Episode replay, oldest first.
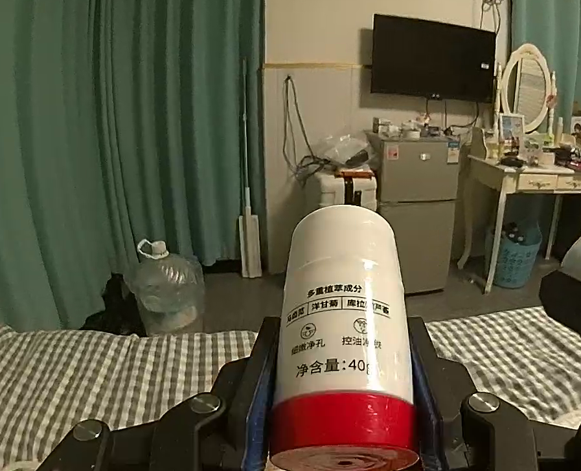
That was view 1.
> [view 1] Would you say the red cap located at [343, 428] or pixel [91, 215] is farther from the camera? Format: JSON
{"answer": "pixel [91, 215]"}
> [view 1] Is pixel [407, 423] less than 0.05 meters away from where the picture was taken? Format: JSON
{"answer": false}
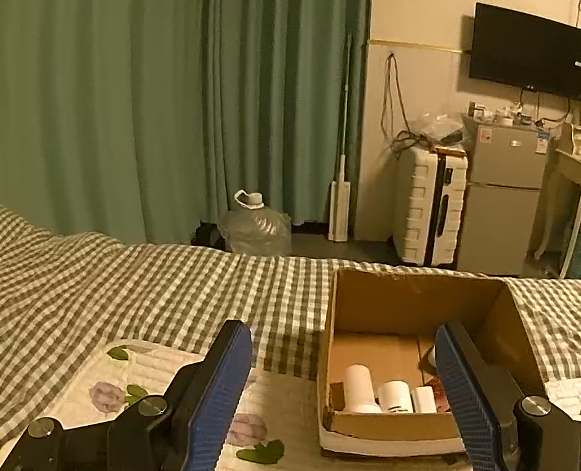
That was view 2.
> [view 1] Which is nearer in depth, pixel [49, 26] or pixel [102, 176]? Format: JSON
{"answer": "pixel [49, 26]"}
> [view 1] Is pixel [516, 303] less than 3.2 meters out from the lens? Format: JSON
{"answer": true}
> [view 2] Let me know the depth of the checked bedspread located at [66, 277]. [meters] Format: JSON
{"answer_m": 0.58}
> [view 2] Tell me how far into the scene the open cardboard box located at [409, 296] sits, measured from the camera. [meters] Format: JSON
{"answer_m": 0.46}
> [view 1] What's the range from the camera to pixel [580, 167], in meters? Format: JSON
{"answer_m": 1.70}
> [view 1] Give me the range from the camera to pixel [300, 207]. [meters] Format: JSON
{"answer_m": 2.19}
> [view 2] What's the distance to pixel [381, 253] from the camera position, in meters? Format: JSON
{"answer_m": 2.20}
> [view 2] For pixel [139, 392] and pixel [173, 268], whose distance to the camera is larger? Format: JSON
{"answer": "pixel [173, 268]"}
